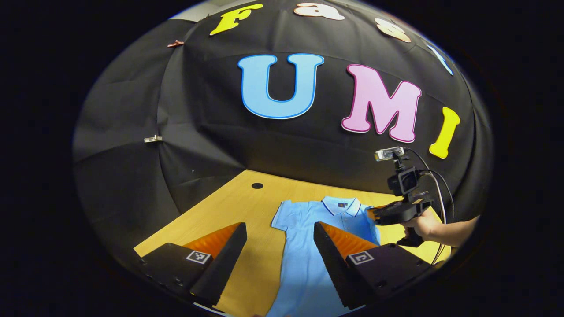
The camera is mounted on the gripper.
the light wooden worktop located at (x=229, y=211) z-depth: 417mm.
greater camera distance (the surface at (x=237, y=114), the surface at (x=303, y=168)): The surface at (x=303, y=168).
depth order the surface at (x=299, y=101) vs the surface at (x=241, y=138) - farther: The surface at (x=241, y=138).
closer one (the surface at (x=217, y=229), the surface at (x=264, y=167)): The surface at (x=217, y=229).
